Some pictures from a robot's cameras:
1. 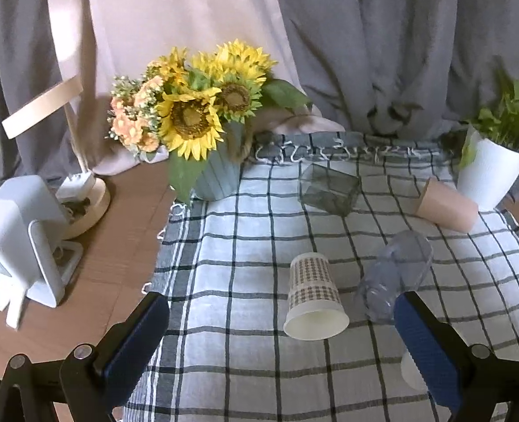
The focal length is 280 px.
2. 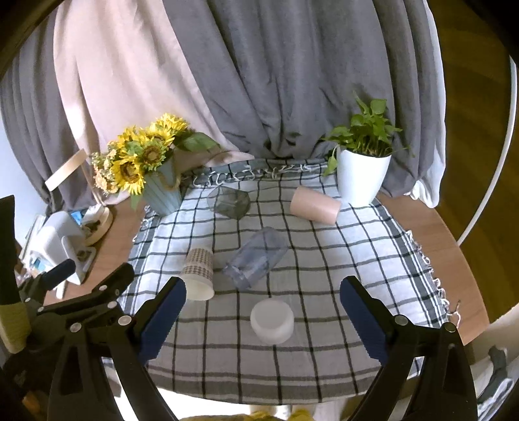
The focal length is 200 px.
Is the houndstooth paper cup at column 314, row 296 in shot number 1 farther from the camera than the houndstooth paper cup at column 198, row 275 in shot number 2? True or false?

false

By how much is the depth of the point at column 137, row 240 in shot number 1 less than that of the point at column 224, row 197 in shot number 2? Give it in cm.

9.0 centimeters

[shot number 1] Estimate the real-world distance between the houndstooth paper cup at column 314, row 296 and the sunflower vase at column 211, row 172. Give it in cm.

27.6 centimeters

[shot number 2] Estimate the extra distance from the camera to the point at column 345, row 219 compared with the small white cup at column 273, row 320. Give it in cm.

20.0 centimeters

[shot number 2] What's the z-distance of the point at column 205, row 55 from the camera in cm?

34.9 centimeters

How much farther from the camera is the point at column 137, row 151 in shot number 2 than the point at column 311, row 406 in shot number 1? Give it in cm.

11.7 centimeters

